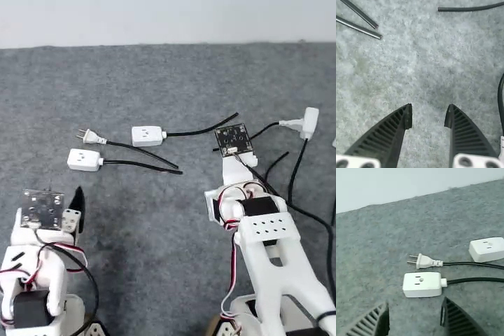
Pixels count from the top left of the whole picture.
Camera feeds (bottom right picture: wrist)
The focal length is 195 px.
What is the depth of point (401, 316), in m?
0.25
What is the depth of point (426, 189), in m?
0.44
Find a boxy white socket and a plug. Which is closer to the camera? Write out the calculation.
Boxy white socket: at (421, 284), depth ≈ 25.5 cm
Plug: at (421, 260), depth ≈ 29.8 cm
Compare the depths: 25.5 < 29.8
Closer to the camera: boxy white socket
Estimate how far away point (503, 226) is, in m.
0.32
